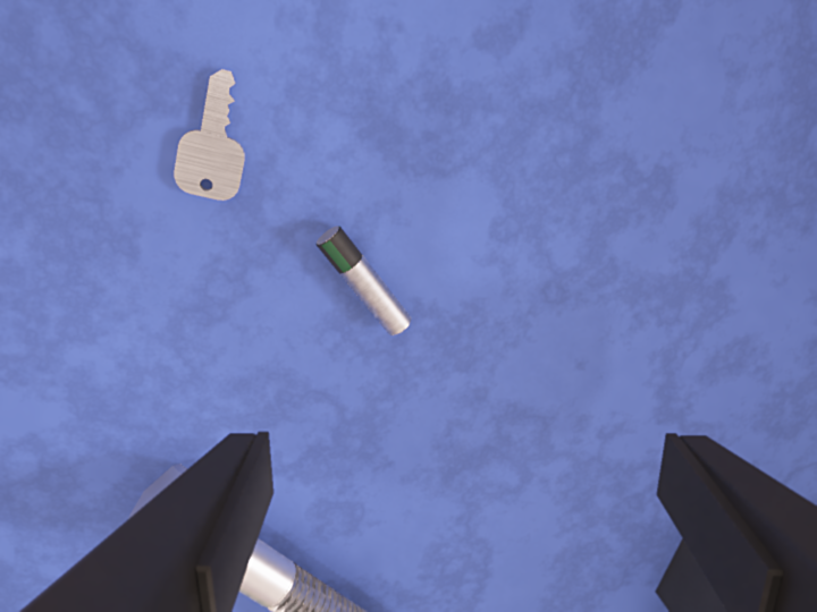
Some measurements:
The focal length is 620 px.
> What depth does the camera see the key at? I need it in centimetres. Number only.
19.4
> What depth does the camera see the battery at? I need it in centimetres. Number only.
21.4
> What depth does the camera see the point at (371,519) at? I need it in centimetres. Number only.
26.8
> What depth does the camera see the point at (699,329) at? I need it in centimetres. Number only.
26.5
> What depth does the camera see the point at (128,499) at? I need it in centimetres. Number only.
23.9
> hmm, the key... left of my hand or right?
left
> up/down in my cam frame to face the key
up
